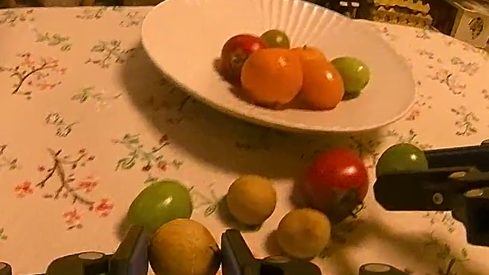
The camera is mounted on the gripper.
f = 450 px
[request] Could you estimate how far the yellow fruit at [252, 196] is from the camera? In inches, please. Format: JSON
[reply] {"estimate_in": 9.1}
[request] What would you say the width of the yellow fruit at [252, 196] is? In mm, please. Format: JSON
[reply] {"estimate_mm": 27}
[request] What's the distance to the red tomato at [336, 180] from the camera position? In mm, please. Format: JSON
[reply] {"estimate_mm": 235}
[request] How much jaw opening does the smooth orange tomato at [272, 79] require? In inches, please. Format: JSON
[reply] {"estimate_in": 1.7}
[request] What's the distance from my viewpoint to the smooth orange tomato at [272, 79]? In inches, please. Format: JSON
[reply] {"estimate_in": 11.5}
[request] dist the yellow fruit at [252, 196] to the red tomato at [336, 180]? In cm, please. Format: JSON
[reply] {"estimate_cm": 4.8}
